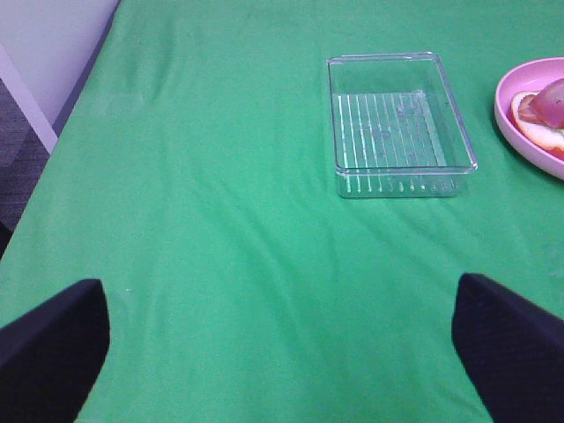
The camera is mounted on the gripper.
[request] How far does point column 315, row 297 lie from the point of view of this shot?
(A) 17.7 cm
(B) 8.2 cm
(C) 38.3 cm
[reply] (C)
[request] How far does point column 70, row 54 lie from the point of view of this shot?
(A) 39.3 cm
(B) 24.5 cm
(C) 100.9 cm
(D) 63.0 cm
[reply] (D)
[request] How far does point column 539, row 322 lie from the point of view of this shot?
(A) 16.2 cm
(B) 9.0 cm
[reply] (B)
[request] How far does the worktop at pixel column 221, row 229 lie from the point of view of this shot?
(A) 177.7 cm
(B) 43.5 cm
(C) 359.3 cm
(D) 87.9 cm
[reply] (B)
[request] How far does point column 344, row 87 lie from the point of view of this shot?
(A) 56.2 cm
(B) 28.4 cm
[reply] (A)
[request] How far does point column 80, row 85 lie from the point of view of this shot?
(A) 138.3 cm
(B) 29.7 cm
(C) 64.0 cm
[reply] (C)
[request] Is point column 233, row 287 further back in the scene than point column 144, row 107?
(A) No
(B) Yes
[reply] (A)
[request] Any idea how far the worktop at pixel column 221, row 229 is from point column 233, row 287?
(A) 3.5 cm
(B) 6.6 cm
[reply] (B)
